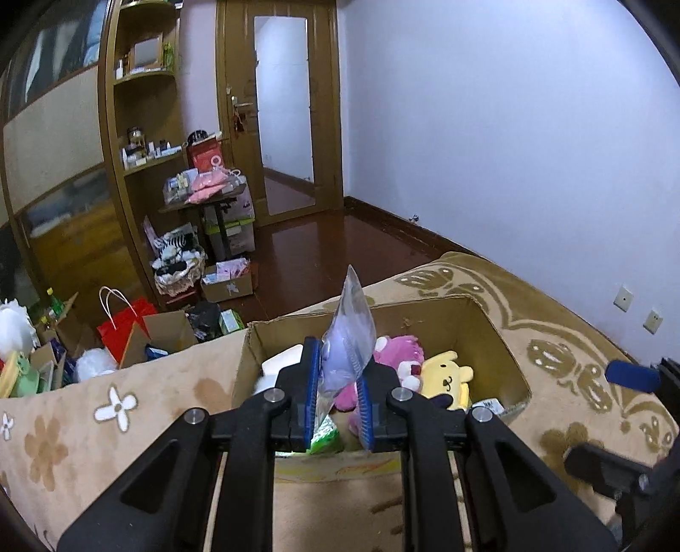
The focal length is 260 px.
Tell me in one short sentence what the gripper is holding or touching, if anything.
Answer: The gripper is holding a clear plastic bag with something pale purple inside.
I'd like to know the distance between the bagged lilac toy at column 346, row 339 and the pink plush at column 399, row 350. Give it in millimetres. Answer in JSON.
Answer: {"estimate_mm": 166}
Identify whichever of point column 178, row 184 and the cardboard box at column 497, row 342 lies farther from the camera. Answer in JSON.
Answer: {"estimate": "point column 178, row 184"}
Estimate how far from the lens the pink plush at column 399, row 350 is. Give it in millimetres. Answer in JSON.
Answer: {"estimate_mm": 254}
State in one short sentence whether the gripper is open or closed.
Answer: The gripper is partly open, with its jaws closed around an item.
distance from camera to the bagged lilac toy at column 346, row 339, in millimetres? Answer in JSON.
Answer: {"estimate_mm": 107}
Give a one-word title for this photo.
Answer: Toys
